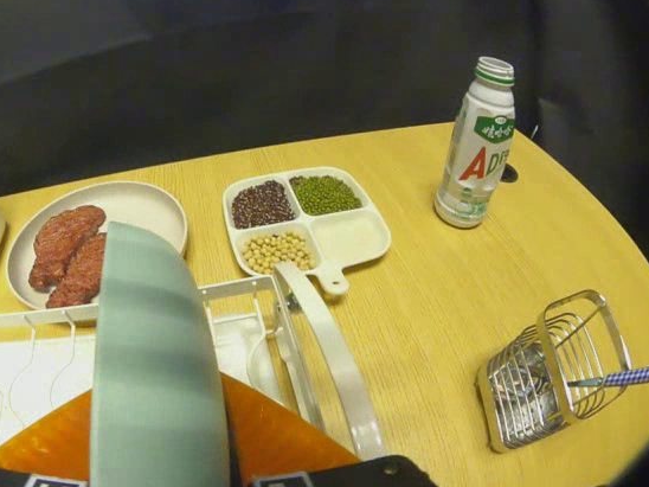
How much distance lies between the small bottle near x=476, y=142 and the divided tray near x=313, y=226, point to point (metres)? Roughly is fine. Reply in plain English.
The Euclidean distance from the small bottle near x=476, y=142 to the divided tray near x=313, y=226 measures 0.20 m.
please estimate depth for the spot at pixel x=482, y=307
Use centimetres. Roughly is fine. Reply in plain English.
The distance between the lens and the spot at pixel x=482, y=307 is 35 cm.
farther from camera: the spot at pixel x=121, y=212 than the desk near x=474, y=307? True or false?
True.
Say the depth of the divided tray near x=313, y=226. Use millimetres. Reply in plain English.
The range from the camera to the divided tray near x=313, y=226 is 402 mm.
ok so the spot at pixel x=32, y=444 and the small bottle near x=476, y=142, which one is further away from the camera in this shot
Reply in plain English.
Between the spot at pixel x=32, y=444 and the small bottle near x=476, y=142, the one lying at greater depth is the small bottle near x=476, y=142.
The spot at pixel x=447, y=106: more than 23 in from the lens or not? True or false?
True.
